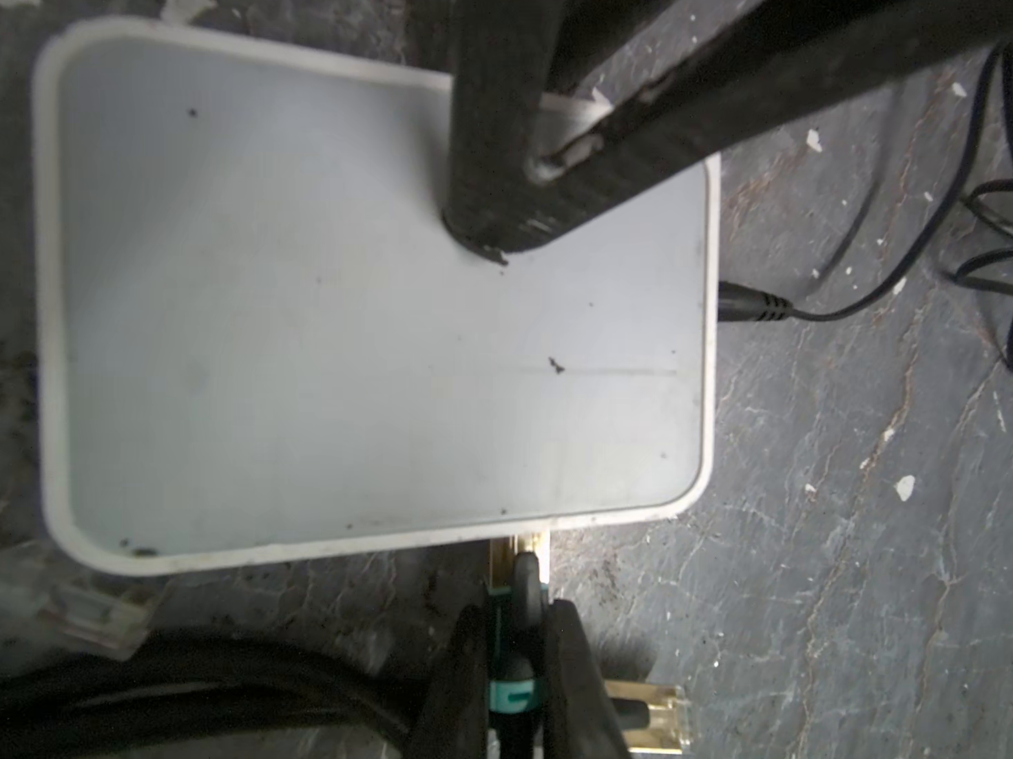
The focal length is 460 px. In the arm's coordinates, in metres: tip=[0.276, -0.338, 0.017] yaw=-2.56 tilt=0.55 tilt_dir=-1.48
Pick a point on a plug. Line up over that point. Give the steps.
Plug: pixel (525, 588)
Where the gripper would land: (513, 639)
Gap right in the image ≈ 0.000 m
Gap up in the image ≈ 0.013 m
Image right, in the arm's axes = (cos(yaw), sin(yaw)) = (cos(-2.56), sin(-2.56)) = (-0.836, -0.549)
Image up, in the arm's axes = (-sin(yaw), cos(yaw)) = (0.549, -0.836)
Move = gap right × image right + gap up × image up = 0.000 × (-0.836, -0.549) + 0.013 × (0.549, -0.836) = (0.007, -0.011) m
Target = tip + move = (0.276, -0.338) + (0.007, -0.011) = (0.283, -0.349) m
Distance to move = √(0.007² + (-0.011)²) = 0.013 m
Lined up before the move (within 0.02 m)? 0.013 < 0.02, so yes
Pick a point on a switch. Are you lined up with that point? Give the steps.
Switch: pixel (287, 302)
Where the gripper would land: (513, 639)
Gap right in the image ≈ -0.039 m
Gap up in the image ≈ 0.060 m
Image right, in the arm's axes = (cos(yaw), sin(yaw)) = (cos(-2.56), sin(-2.56)) = (-0.836, -0.549)
Image up, in the arm's axes = (-sin(yaw), cos(yaw)) = (0.549, -0.836)
Move = gap right × image right + gap up × image up = -0.039 × (-0.836, -0.549) + 0.060 × (0.549, -0.836) = (0.066, -0.029) m
Target = tip + move = (0.276, -0.338) + (0.066, -0.029) = (0.342, -0.367) m
Distance to move = √(0.066² + (-0.029)²) = 0.072 m
Lined up (within 0.02 m)? 0.072 ≥ 0.02, so no
